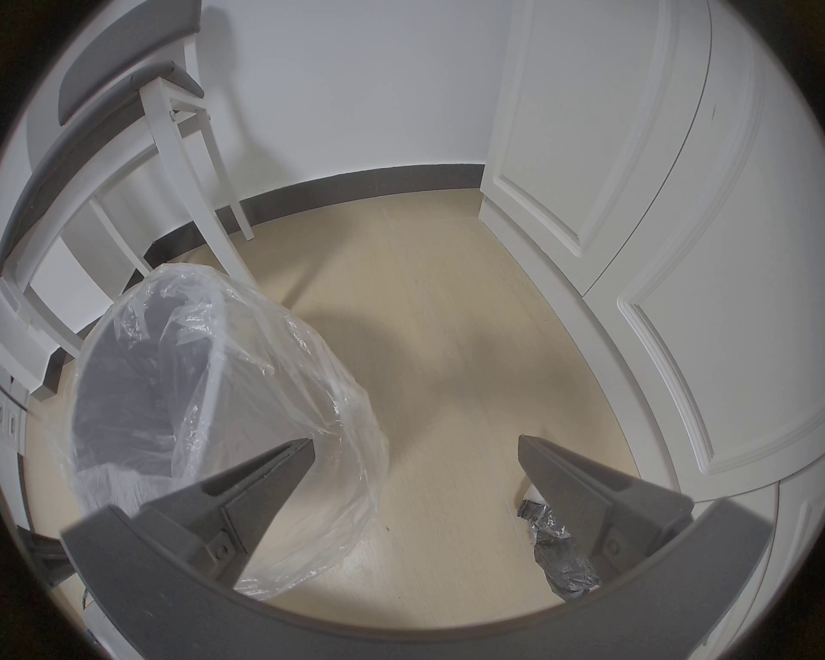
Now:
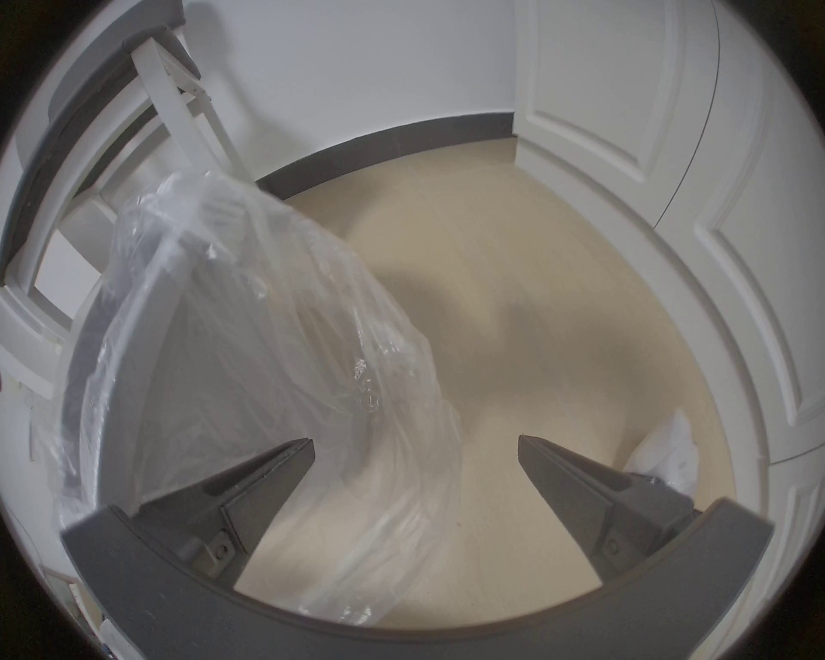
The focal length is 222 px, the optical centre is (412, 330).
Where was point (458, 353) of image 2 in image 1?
[397, 393]
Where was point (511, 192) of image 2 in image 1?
[468, 248]
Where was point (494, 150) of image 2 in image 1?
[462, 200]
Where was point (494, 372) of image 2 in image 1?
[424, 410]
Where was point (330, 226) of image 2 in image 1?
[304, 260]
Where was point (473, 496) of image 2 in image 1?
[400, 506]
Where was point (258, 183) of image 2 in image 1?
[242, 203]
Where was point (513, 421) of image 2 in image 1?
[435, 451]
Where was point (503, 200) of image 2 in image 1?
[459, 255]
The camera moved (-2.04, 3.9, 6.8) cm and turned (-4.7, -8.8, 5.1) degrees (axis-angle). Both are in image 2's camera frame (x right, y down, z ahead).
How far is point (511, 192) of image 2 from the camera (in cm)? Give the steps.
Match in image 1: (468, 248)
Lens distortion: too large to triangulate
Depth by eye ≈ 41.2 cm
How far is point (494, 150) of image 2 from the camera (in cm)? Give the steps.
Match in image 1: (462, 200)
Lens distortion: too large to triangulate
Depth by eye ≈ 52.9 cm
